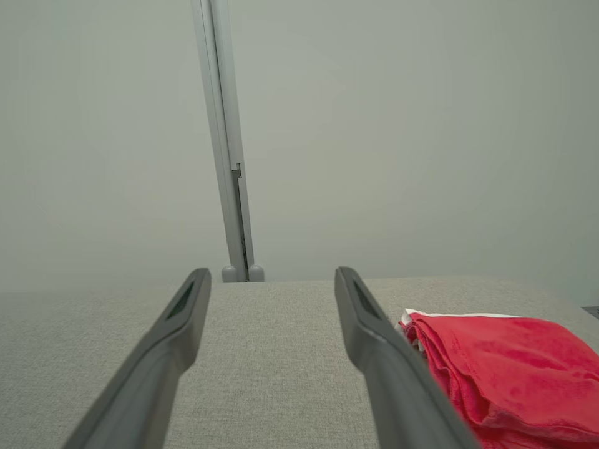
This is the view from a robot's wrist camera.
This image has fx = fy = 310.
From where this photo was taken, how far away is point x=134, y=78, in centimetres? 63.4 cm.
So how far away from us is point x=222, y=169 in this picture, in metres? 0.699 m.
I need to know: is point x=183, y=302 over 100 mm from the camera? Nope.
